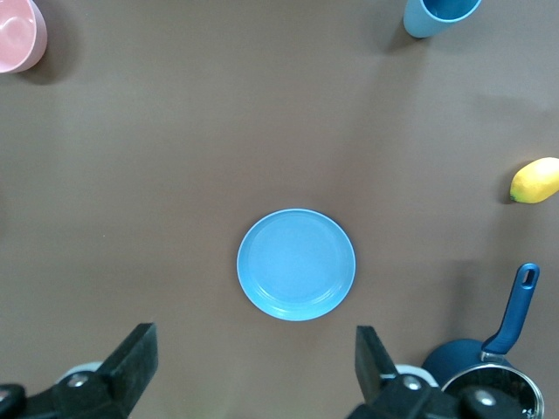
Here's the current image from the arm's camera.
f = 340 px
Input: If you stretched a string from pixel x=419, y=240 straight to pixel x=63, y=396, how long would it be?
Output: Just about 0.561 m.
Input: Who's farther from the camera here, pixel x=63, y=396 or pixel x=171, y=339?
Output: The more distant is pixel x=171, y=339.
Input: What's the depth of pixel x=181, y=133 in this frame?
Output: I'd estimate 0.557 m.
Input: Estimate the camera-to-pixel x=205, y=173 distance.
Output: Maybe 0.567 m.
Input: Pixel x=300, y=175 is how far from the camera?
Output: Maybe 0.562 m.
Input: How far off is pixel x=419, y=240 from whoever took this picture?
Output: About 0.573 m from the camera.
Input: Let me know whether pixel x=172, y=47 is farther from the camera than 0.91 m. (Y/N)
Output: N
